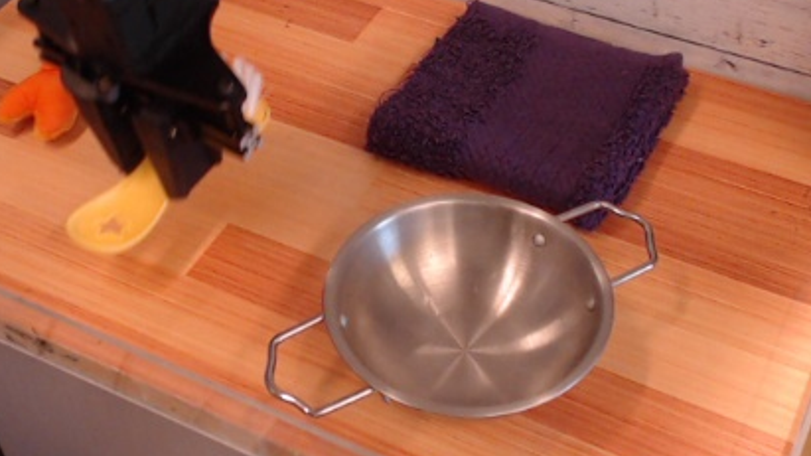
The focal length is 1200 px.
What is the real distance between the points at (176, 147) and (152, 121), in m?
0.013
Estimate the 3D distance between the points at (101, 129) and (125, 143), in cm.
1.3
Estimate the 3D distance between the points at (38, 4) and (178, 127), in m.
0.072
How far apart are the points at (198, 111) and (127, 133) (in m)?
0.051
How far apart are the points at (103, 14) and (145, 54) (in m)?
0.025
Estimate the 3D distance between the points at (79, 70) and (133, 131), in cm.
3.6
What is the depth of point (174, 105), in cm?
41.4
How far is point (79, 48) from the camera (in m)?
0.414
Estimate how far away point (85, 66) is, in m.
0.431
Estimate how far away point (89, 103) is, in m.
0.434
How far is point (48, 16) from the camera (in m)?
0.429
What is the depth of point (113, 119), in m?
0.445
